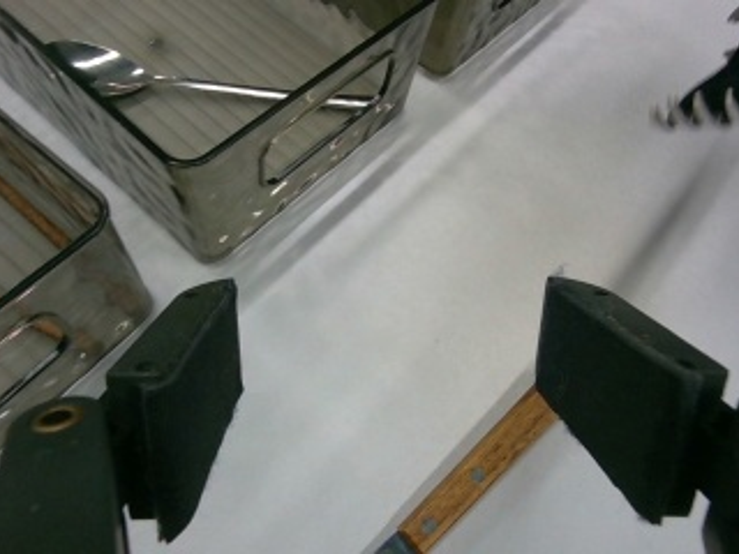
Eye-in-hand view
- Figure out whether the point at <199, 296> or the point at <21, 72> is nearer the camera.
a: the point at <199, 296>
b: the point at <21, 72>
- a
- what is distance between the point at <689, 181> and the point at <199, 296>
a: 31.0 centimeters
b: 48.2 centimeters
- a
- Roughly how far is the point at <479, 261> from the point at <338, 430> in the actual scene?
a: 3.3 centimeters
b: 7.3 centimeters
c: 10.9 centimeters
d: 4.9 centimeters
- c
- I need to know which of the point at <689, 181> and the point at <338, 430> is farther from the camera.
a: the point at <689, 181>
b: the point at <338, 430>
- a
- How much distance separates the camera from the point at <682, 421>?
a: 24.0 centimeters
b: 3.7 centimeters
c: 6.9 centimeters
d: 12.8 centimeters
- c
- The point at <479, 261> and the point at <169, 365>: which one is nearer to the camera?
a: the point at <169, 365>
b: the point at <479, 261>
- a
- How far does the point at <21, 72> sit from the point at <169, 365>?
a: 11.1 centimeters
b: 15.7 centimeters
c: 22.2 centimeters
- c
